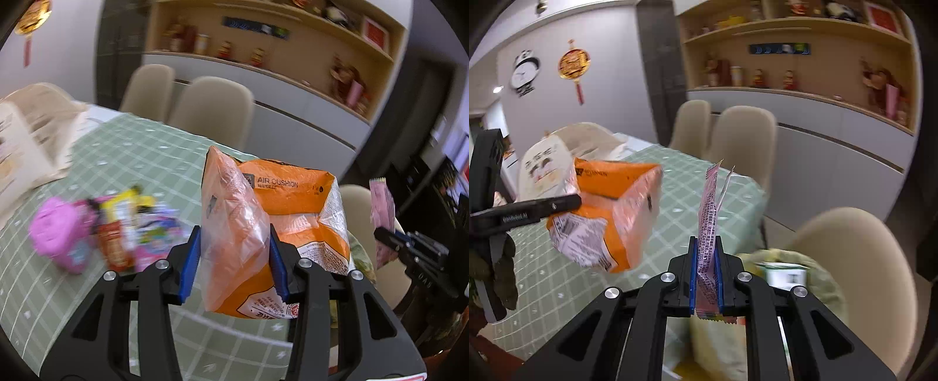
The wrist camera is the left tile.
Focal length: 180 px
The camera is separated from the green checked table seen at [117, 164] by 36.7cm.
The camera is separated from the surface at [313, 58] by 90.8cm.
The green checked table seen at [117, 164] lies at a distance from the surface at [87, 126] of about 29.5cm.
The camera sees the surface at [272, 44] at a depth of 94.2cm.
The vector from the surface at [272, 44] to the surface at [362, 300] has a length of 139.0cm.
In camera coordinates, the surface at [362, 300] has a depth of 4.7cm.
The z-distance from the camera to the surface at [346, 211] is 38.9cm.
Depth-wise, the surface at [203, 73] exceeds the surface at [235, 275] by 89.6cm.
